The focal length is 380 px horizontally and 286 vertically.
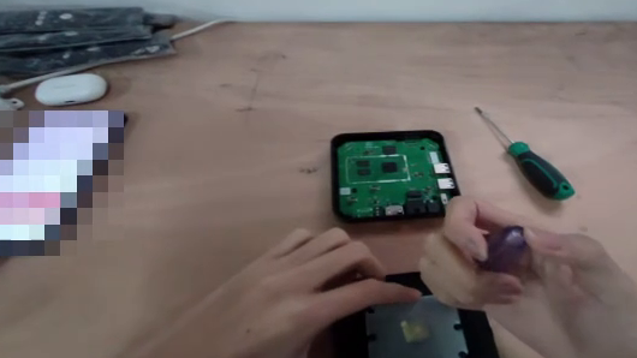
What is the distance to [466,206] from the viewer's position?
22.3 centimetres

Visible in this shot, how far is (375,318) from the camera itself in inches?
11.46

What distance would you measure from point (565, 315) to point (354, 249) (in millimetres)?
132

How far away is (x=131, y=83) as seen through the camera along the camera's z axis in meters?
0.45

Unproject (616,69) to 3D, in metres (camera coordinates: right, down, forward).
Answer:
(0.395, -0.184, 0.413)

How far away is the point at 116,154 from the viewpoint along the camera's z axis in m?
0.43

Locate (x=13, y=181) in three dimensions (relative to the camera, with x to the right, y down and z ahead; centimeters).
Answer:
(-25.0, -0.4, 38.2)

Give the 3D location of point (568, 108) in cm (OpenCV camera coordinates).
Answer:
(28.9, -10.2, 38.4)

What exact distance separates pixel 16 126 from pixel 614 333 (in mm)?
465

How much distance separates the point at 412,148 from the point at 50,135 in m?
0.33

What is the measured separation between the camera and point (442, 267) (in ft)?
0.73

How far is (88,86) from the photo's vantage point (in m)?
0.42

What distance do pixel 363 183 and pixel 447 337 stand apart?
0.16m

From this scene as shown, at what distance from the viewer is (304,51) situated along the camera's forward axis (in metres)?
0.46

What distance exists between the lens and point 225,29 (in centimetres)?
49.7

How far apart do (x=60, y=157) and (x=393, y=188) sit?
0.30 meters

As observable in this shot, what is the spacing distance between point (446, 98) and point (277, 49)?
9.06 inches

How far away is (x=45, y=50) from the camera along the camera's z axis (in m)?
0.46
